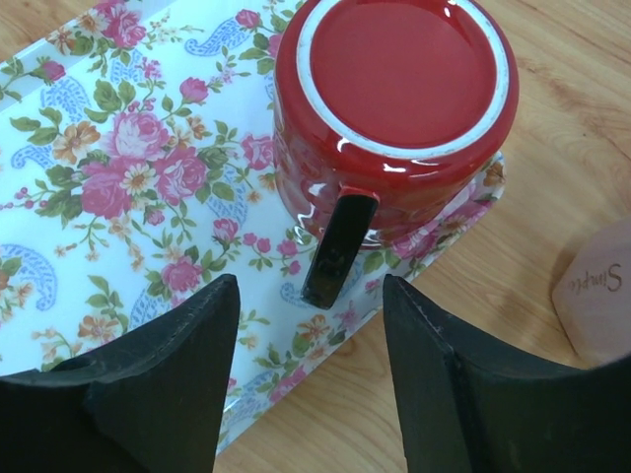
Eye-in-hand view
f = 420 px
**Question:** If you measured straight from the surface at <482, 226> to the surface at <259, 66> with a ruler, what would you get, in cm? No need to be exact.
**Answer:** around 15 centimetres

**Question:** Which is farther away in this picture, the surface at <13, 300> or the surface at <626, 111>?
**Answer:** the surface at <626, 111>

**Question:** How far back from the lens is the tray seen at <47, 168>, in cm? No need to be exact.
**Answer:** around 21 centimetres

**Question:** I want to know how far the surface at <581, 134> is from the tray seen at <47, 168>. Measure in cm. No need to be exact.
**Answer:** around 28 centimetres

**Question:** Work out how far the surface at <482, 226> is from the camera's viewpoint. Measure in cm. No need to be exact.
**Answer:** around 22 centimetres

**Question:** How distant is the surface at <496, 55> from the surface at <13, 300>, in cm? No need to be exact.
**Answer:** around 23 centimetres

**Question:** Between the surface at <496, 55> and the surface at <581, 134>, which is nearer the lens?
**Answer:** the surface at <496, 55>

